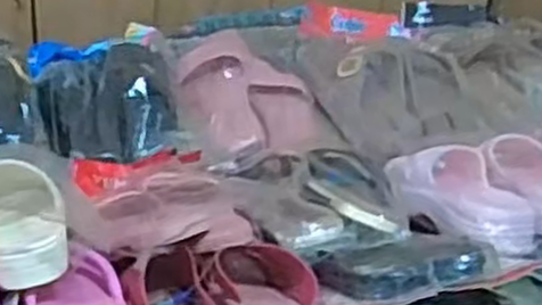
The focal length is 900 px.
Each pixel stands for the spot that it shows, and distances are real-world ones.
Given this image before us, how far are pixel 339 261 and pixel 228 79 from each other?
386 mm

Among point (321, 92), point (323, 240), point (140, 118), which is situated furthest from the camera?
point (321, 92)

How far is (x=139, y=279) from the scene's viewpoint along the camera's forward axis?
0.820 meters

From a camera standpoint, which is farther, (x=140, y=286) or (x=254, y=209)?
(x=254, y=209)

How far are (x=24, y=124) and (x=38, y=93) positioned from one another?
7.2 cm

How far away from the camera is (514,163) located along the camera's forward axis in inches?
51.14

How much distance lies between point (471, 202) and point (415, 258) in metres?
0.171

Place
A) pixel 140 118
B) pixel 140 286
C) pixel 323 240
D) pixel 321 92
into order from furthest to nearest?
1. pixel 321 92
2. pixel 140 118
3. pixel 323 240
4. pixel 140 286

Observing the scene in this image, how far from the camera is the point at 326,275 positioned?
881 mm

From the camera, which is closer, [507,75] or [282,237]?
[282,237]

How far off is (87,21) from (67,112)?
0.955 ft

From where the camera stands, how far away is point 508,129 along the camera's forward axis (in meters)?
1.231

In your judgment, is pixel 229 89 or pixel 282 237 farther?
pixel 229 89

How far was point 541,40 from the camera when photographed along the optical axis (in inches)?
55.70

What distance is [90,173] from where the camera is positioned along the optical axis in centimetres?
104.5

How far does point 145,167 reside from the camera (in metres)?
1.071

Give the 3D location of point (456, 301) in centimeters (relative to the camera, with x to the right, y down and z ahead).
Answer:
(17.1, 13.9, 86.3)

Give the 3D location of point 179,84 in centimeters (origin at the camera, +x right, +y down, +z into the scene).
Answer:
(-12.3, -9.1, 120.6)

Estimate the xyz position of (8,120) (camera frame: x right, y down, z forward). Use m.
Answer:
(-0.305, -0.038, 1.025)

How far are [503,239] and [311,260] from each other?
197 mm

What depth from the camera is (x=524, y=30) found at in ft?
4.775

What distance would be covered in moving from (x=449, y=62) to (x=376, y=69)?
0.110 metres

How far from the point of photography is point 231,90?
1.199m
